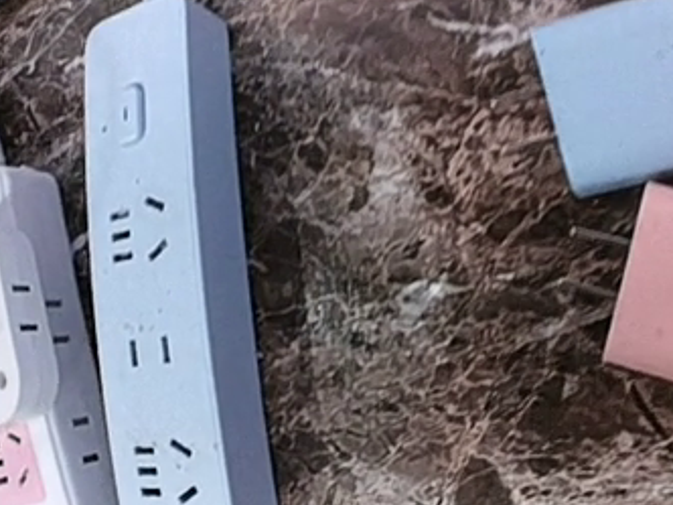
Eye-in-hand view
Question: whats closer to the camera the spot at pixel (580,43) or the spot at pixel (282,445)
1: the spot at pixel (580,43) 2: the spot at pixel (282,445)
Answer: 1

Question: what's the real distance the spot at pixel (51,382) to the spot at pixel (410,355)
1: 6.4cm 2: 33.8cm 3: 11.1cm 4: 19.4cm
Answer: 3

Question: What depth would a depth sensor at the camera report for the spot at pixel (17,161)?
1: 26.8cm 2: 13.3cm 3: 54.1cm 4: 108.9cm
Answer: 1

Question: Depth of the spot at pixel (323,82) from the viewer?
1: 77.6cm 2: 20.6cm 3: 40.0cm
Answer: 2

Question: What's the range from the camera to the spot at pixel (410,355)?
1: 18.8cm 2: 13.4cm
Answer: 1

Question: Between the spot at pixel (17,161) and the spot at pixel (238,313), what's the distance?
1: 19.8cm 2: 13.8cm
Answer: 2

